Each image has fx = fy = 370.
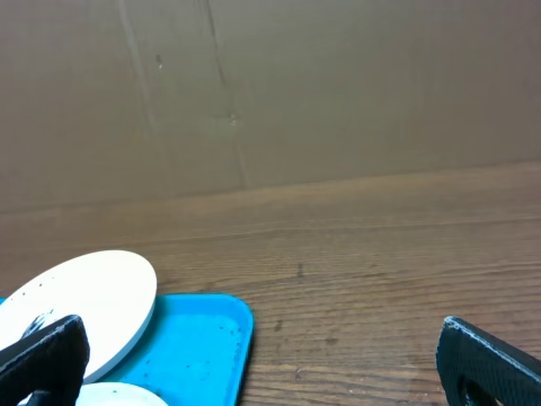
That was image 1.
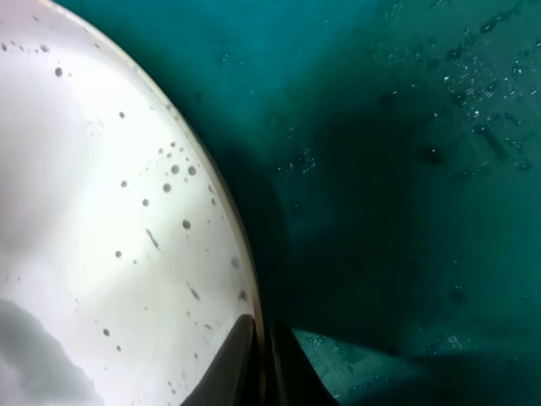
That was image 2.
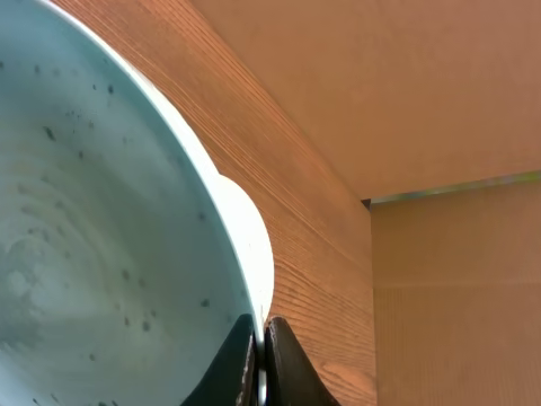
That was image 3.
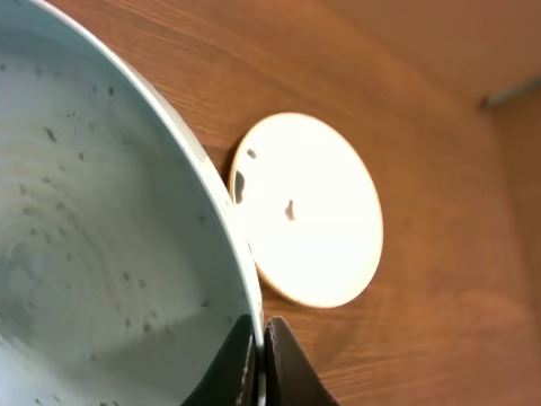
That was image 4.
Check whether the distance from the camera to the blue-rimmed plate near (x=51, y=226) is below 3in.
no
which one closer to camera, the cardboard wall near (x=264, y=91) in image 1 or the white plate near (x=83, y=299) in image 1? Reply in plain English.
Of the white plate near (x=83, y=299) in image 1 and the cardboard wall near (x=264, y=91) in image 1, the one nearer the lens is the white plate.
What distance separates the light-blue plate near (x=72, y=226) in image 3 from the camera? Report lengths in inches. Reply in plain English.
The light-blue plate near (x=72, y=226) in image 3 appears at a camera distance of 4.9in.
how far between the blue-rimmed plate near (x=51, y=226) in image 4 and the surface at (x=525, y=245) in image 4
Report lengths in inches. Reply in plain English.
In the real scene, the blue-rimmed plate near (x=51, y=226) in image 4 and the surface at (x=525, y=245) in image 4 are separated by 30.3in, point to point.
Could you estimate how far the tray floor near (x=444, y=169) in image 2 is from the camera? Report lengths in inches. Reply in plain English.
The camera sees the tray floor near (x=444, y=169) in image 2 at a depth of 3.4in.
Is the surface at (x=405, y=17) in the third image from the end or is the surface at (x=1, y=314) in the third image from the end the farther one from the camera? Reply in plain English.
Comparing the surface at (x=1, y=314) in the third image from the end and the surface at (x=405, y=17) in the third image from the end, the more distant object is the surface at (x=1, y=314) in the third image from the end.
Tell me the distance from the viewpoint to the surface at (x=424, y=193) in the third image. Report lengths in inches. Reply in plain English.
From the lens, the surface at (x=424, y=193) in the third image is about 32.1in away.
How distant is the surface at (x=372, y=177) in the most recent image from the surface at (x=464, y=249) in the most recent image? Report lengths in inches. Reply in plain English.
The distance of the surface at (x=464, y=249) in the most recent image from the surface at (x=372, y=177) in the most recent image is about 8.8in.
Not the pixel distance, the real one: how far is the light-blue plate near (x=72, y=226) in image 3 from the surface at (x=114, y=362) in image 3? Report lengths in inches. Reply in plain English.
The 3D distance between the light-blue plate near (x=72, y=226) in image 3 and the surface at (x=114, y=362) in image 3 comes to 2.0in.
